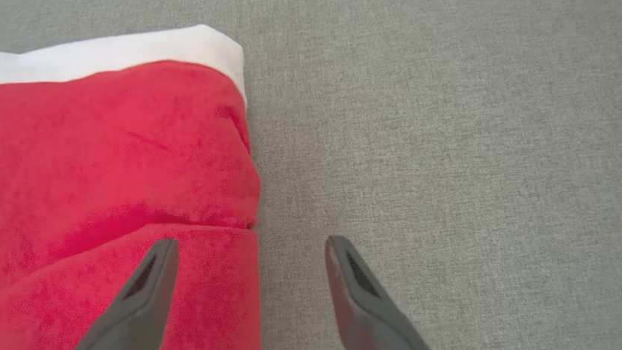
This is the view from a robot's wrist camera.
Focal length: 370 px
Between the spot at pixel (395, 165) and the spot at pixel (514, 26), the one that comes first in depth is the spot at pixel (395, 165).
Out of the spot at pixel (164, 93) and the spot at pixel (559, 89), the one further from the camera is the spot at pixel (559, 89).
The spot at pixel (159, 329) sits 8.2 centimeters from the camera.
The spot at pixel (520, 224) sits 19.0 centimeters from the camera.
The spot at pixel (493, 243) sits 18.7 centimeters from the camera.
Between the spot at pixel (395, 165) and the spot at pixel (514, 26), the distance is 11.0 centimeters.
